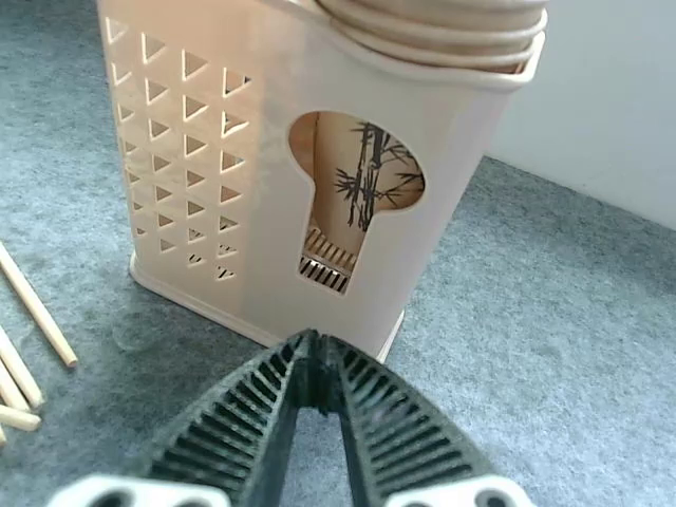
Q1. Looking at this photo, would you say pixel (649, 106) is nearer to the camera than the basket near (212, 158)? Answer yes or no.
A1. no

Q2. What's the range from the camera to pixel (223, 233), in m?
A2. 0.202

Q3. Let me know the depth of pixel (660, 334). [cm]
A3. 31.6

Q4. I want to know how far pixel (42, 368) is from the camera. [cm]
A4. 20.2

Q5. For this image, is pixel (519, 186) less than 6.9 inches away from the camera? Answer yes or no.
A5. no

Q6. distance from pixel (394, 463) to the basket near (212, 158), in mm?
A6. 134

